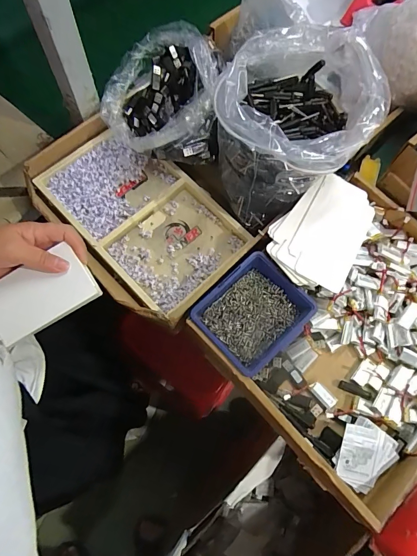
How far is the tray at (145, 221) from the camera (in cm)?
56.9
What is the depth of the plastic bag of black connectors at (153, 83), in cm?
56.9
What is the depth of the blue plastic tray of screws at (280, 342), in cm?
50.6
